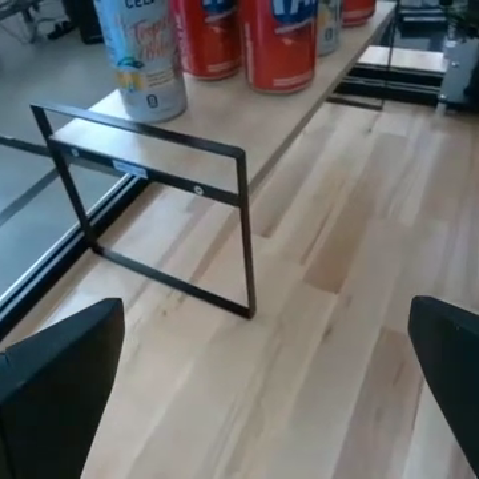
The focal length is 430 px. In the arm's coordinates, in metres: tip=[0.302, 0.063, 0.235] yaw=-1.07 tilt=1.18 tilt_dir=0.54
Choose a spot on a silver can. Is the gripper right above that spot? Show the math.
Silver can: pixel (327, 25)
Where the gripper would land: below the image
Error right in the image ≈ 0.079 m
Error up in the image ≈ 0.384 m
Image right, in the arm's axes = (cos(yaw), sin(yaw)) = (cos(-1.07), sin(-1.07)) = (0.480, -0.877)
Image up, in the arm's axes = (-sin(yaw), cos(yaw)) = (0.877, 0.480)
Move = error right * image right + error up * image up = 0.079 * (0.480, -0.877) + 0.384 * (0.877, 0.480) = (0.375, 0.115) m
Target = tip + move = (0.302, 0.063) + (0.375, 0.115) = (0.677, 0.178) m
Length of the move = sqrt(0.375^2 + 0.115^2) = 0.392 m
Lined up (within 0.02 m)? 0.392 >= 0.02, so no
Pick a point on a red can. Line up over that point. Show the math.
Red can: pixel (277, 20)
Where the gripper would land: below the image
Error right in the image ≈ 0.024 m
Error up in the image ≈ 0.303 m
Image right, in the arm's axes = (cos(yaw), sin(yaw)) = (cos(-1.07), sin(-1.07)) = (0.480, -0.877)
Image up, in the arm's axes = (-sin(yaw), cos(yaw)) = (0.877, 0.480)
Move = error right * image right + error up * image up = 0.024 * (0.480, -0.877) + 0.303 * (0.877, 0.480) = (0.277, 0.124) m
Target = tip + move = (0.302, 0.063) + (0.277, 0.124) = (0.579, 0.187) m
Length of the move = sqrt(0.277^2 + 0.124^2) = 0.303 m
Lined up already (within 0.02 m)? 0.303 >= 0.02, so no
